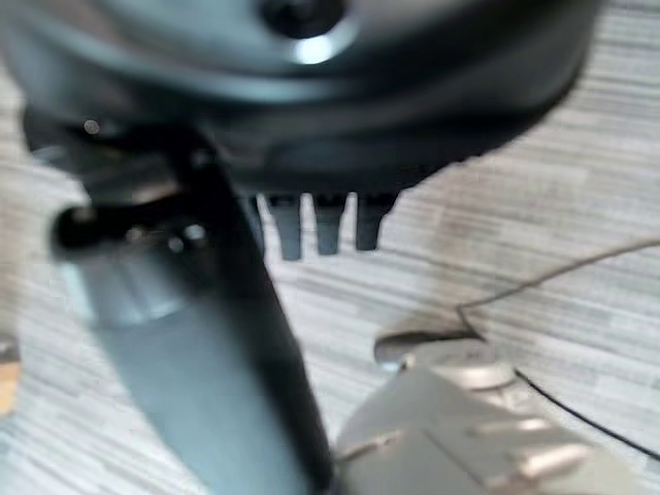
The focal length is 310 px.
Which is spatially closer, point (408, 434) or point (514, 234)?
point (408, 434)

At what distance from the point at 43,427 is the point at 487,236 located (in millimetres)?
1201

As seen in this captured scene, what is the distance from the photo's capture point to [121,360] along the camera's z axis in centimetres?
6.1

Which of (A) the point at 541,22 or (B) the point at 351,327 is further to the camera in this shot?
(B) the point at 351,327

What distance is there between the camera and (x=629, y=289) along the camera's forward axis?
20.11 inches

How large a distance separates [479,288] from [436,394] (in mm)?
396

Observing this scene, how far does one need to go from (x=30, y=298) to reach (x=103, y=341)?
1.057 meters

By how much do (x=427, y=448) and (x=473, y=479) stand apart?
2.4 centimetres

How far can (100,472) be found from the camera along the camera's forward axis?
79.2 centimetres

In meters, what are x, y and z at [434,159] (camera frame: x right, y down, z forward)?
(0.026, -0.024, 0.075)

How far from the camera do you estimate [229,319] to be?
61mm

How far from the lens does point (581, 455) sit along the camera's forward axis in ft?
0.498

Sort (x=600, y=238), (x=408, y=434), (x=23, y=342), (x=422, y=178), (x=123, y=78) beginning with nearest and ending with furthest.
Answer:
(x=123, y=78)
(x=422, y=178)
(x=408, y=434)
(x=600, y=238)
(x=23, y=342)

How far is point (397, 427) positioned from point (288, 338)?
12.8 centimetres

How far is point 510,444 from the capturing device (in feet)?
0.495

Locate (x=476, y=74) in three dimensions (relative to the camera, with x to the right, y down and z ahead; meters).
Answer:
(0.026, -0.032, 0.054)

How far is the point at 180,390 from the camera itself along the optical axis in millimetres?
65

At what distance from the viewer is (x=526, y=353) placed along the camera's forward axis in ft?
1.800

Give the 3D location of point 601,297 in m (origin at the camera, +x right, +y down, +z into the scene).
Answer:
(0.456, 0.066, 0.521)

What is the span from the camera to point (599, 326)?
1.713 feet

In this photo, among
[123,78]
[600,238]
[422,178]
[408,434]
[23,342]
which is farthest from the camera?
[23,342]

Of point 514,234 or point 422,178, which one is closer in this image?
point 422,178

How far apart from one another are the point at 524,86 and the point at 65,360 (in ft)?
3.476
